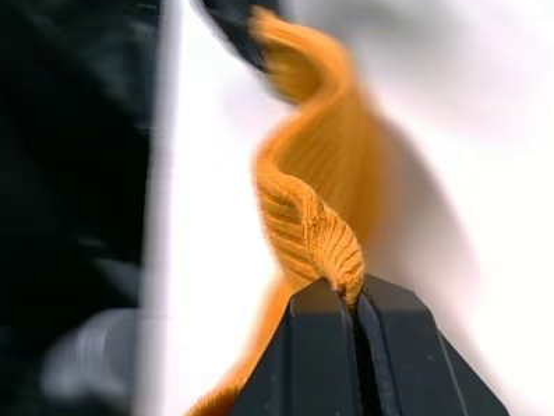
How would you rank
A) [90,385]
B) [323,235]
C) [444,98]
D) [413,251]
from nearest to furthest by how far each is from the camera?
[323,235], [413,251], [444,98], [90,385]

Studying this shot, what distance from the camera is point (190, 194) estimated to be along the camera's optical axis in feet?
0.79

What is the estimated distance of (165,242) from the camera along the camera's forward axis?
9.05 inches

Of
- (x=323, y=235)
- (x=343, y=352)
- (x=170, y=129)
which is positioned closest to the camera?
(x=343, y=352)

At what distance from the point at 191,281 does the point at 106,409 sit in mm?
179

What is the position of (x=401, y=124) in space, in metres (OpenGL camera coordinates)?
(0.045, 0.030, -0.200)

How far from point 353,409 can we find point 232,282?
0.14 meters

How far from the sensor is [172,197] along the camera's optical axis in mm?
246

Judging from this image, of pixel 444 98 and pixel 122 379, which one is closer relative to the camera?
pixel 444 98

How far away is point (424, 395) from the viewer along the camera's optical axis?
2.41 inches

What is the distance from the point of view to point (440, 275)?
0.15 meters

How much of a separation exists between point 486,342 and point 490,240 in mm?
31

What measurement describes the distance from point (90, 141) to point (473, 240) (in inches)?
30.52

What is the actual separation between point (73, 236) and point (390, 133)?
0.71 meters

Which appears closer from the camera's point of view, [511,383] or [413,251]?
[511,383]

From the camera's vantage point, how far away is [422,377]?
6.3 cm

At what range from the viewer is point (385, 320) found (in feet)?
0.23

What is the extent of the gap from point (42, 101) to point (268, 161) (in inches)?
31.01

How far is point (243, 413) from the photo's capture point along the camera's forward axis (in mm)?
62

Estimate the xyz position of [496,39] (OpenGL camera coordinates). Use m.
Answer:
(0.082, 0.063, -0.203)

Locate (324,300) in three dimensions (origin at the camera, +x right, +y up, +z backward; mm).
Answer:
(7, -13, -78)

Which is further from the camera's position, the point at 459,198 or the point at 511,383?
the point at 459,198

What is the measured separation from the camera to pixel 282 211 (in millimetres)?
115
